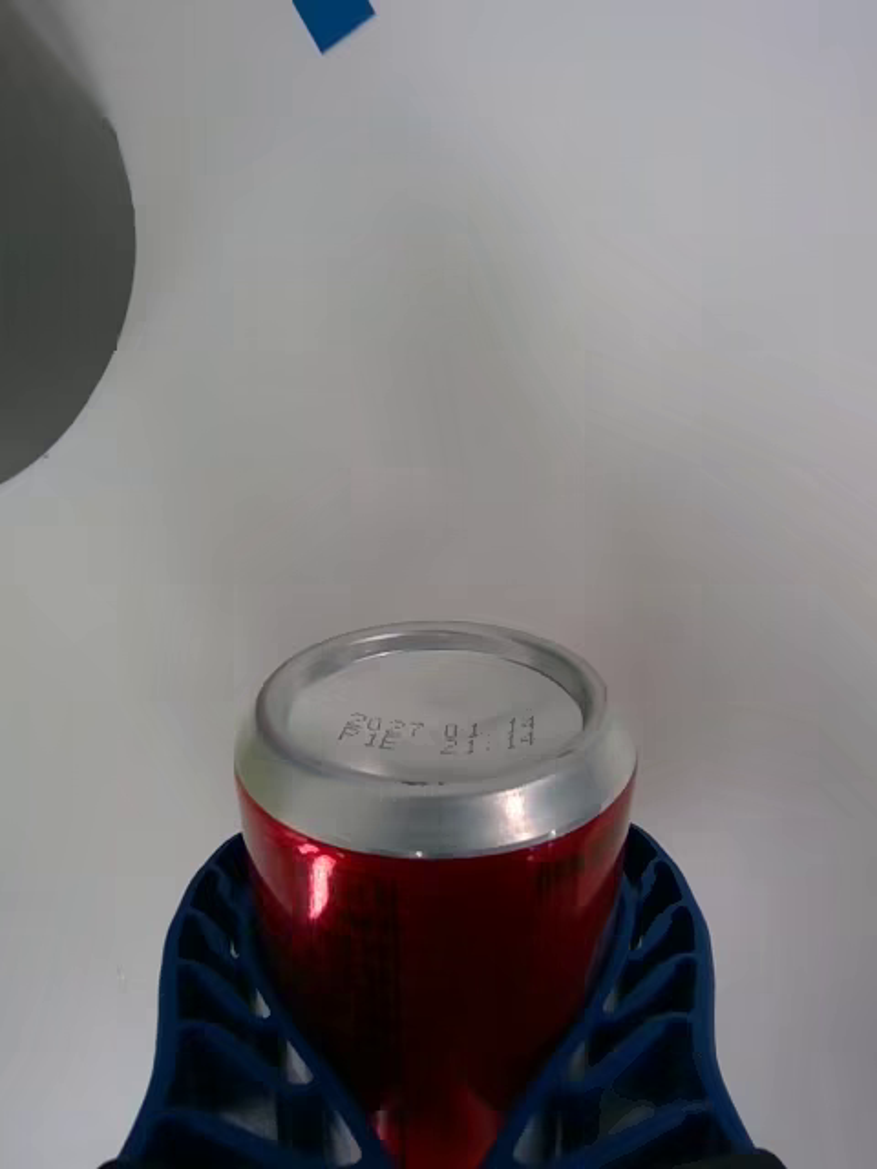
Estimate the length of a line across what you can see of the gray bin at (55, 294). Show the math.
Actual size ~ 12.5 cm
Edges: (67, 44), (67, 430)
Size in pixels = 430 - 44 = 386 px
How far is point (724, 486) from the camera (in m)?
0.181
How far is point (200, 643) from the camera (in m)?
0.213
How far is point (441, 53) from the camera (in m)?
0.199
